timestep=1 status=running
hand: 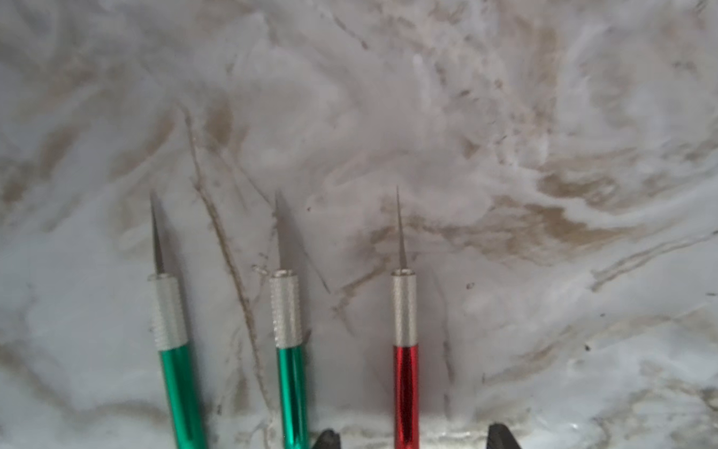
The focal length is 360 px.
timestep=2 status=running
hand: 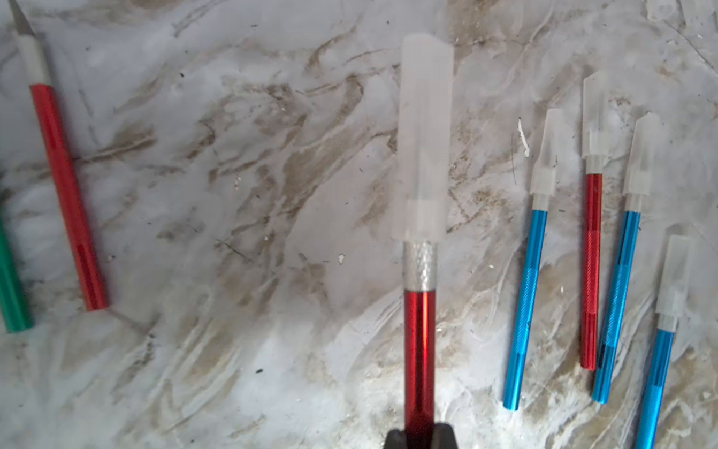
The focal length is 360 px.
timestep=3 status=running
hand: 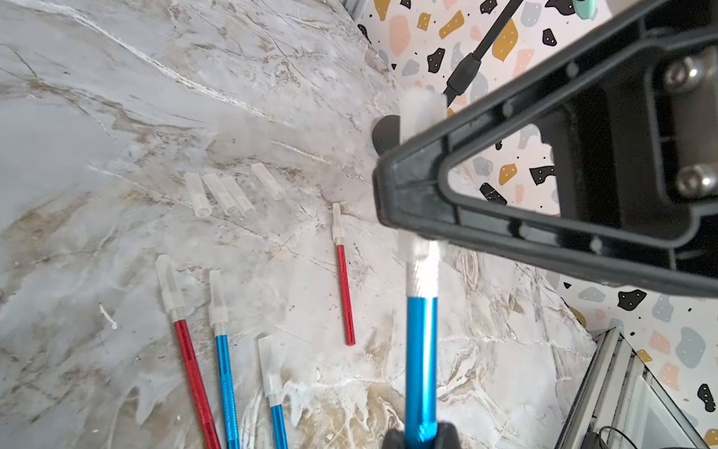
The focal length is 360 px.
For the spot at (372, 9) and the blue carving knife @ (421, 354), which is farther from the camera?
The spot at (372, 9)
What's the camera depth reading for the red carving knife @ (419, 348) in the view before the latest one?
3.3 inches
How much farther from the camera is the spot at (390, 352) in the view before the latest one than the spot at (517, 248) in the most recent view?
3.8 inches
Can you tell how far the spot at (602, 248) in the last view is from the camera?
3.1 inches
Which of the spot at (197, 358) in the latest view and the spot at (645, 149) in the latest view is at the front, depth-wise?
The spot at (645, 149) in the latest view
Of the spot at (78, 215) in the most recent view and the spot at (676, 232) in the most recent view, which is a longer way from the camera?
The spot at (78, 215) in the most recent view
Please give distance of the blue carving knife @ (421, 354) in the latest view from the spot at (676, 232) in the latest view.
2.5 inches
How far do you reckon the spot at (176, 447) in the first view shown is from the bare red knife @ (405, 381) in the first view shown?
2.9 inches
